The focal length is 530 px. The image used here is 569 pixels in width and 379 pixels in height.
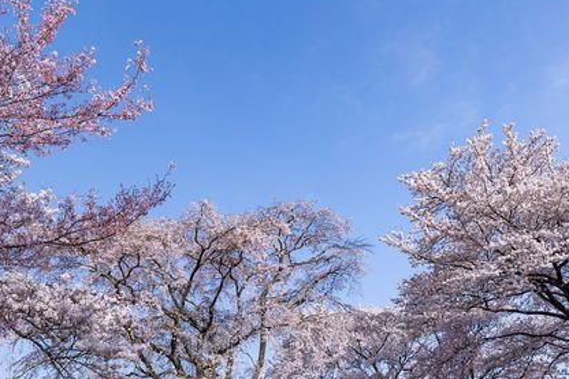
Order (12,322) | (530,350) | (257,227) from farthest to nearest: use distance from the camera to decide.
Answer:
(257,227), (530,350), (12,322)

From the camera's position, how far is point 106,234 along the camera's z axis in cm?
735

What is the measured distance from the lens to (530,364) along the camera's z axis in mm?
14611

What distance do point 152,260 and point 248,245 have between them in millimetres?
2889

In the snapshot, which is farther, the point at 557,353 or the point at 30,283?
the point at 557,353

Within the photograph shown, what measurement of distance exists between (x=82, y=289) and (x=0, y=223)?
157cm

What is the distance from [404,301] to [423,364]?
10.6 feet

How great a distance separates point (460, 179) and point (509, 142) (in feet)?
5.20

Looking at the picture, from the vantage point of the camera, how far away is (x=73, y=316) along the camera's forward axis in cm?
716

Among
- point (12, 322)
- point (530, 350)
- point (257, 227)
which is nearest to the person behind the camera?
point (12, 322)

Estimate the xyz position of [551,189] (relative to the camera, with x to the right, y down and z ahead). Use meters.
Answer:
(5.99, 0.03, 11.81)

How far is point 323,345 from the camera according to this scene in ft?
58.1

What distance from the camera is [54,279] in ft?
27.5

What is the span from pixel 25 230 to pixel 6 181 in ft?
2.90

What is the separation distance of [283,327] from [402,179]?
6300 mm

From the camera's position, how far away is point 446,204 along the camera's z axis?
502 inches

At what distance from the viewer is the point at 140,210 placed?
7807 mm

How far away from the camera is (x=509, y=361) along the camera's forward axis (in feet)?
45.5

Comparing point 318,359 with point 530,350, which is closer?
point 530,350

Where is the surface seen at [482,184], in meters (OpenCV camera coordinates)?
(4.54, -0.09, 12.12)

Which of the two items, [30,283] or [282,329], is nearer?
[30,283]

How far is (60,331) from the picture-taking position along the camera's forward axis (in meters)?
7.13

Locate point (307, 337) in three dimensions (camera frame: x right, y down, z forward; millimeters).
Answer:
(724, 4748, 16451)
